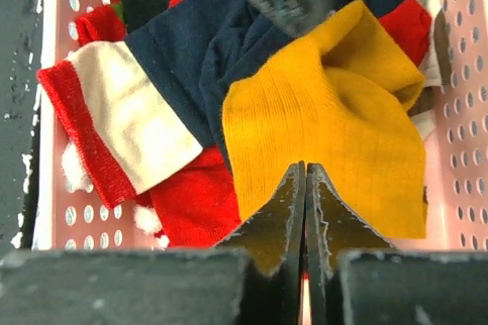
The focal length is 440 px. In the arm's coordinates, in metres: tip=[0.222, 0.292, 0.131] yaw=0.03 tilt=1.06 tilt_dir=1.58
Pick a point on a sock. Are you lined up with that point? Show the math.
Sock: at (317, 110)
Where the gripper would land if lowered straight down: (299, 182)
Gap right in the image ~ 0.005 m
Gap up in the image ~ 0.026 m
Image right, in the arm's axes = (cos(yaw), sin(yaw)) = (cos(0.03), sin(0.03)) = (1.000, 0.030)
Image up, in the arm's axes = (-sin(yaw), cos(yaw)) = (-0.030, 1.000)
Move = gap right * image right + gap up * image up = 0.005 * (1.000, 0.030) + 0.026 * (-0.030, 1.000) = (0.004, 0.026) m
New position = tip + move = (0.222, 0.292) + (0.004, 0.026) = (0.226, 0.318) m
Length of the move = sqrt(0.004**2 + 0.026**2) = 0.026 m
Lined up (within 0.02 m)? 0.026 >= 0.02, so no
